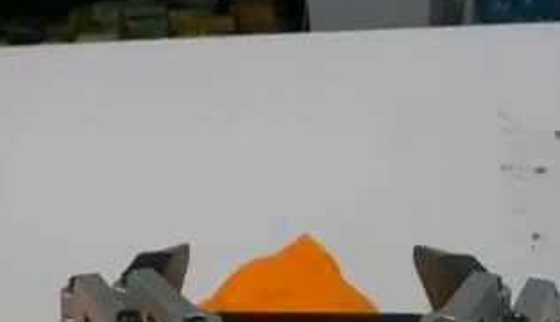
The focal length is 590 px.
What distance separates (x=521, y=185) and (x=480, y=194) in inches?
0.84

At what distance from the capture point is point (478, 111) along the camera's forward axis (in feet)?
1.101

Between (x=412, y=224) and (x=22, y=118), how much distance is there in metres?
0.270

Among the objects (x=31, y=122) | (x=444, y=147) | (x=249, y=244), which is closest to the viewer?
(x=249, y=244)

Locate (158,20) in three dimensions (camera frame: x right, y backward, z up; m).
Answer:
(-0.380, -1.797, 0.439)

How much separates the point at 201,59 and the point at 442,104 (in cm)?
17.8

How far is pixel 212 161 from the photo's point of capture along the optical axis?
1.094 ft

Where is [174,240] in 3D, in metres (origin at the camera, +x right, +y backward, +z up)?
(-0.052, -0.291, -0.039)

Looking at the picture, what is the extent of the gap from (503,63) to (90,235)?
267 millimetres

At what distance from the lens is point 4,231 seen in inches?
12.27

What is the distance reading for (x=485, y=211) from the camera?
27.9 centimetres

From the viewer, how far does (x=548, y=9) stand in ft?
4.517

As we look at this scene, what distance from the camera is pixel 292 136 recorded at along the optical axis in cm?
34.1

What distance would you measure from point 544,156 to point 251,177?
0.500 feet

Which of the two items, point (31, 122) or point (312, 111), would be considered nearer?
point (312, 111)

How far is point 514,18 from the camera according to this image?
4.648ft

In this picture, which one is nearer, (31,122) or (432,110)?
(432,110)

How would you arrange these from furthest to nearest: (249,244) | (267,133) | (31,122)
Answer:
(31,122), (267,133), (249,244)

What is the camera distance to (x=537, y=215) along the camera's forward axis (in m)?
0.273

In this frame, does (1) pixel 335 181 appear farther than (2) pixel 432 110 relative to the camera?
No

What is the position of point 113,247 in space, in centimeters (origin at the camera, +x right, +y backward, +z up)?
(-8.2, -29.2, -4.2)

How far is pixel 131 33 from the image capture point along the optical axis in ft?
5.952

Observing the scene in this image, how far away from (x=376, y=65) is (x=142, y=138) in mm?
159
